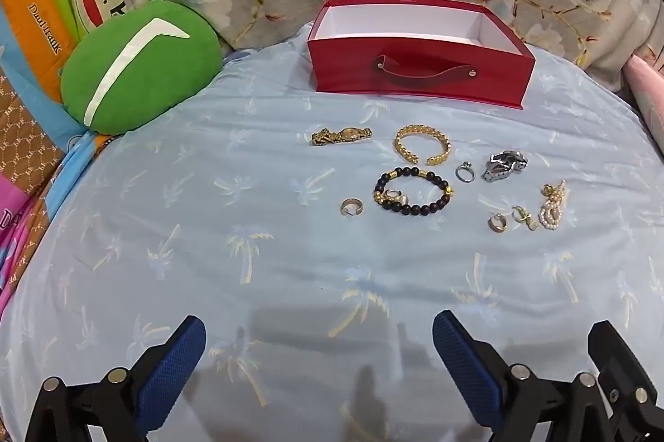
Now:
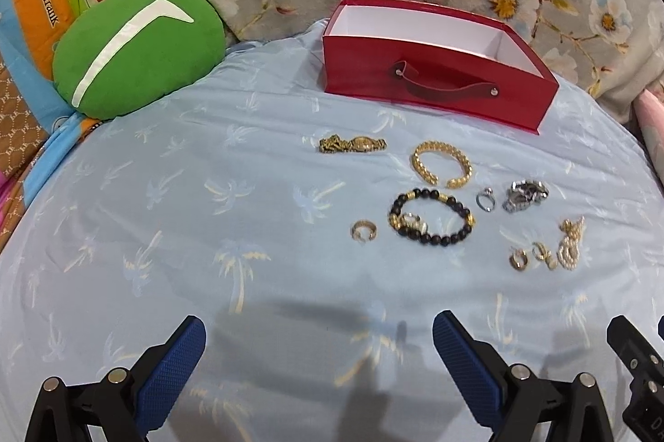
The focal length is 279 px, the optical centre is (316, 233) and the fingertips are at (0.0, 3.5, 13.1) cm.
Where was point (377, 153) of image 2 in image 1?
[364, 141]
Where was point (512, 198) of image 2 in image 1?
[490, 169]
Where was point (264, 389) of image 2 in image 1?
[270, 344]
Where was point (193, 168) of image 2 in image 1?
[202, 170]
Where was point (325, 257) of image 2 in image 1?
[319, 232]
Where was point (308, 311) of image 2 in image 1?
[305, 276]
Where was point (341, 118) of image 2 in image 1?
[331, 113]
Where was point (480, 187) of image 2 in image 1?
[460, 162]
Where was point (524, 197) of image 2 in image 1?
[503, 166]
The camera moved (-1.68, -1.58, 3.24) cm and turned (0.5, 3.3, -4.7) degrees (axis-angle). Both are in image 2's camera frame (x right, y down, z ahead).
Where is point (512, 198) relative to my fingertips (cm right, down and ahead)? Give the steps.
Same point in image 1: (490, 169)
Lens distortion: too large to triangulate
Depth ≈ 20.7 cm
Right of the camera ≈ 17.8 cm
Down from the camera ≈ -3.2 cm
Offset = (right, down, depth) - fingertips = (17.8, -3.2, 20.7) - (0.0, 3.5, 13.1) = (17.8, -6.7, 7.6) cm
Would closing now pinch that exact spot? no
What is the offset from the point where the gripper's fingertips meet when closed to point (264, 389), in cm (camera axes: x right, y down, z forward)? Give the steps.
Same point in image 1: (270, 344)
Lens distortion: too large to triangulate
Depth ≈ 13.7 cm
Right of the camera ≈ -2.9 cm
Down from the camera ≈ 8.8 cm
Offset = (right, down, depth) - fingertips = (-2.9, 8.8, 13.7) - (0.0, 3.5, 13.1) = (-2.9, 5.3, 0.6) cm
Would closing now pinch that exact spot? no
